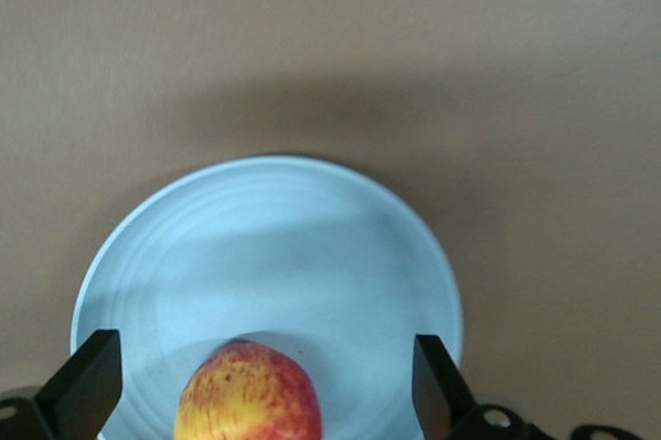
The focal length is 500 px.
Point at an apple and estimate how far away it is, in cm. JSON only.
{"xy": [247, 415], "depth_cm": 22.2}
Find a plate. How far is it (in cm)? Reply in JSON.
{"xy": [271, 234], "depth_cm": 26.8}
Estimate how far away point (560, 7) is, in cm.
26.9
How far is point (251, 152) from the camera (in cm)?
26.5
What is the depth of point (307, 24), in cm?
25.7
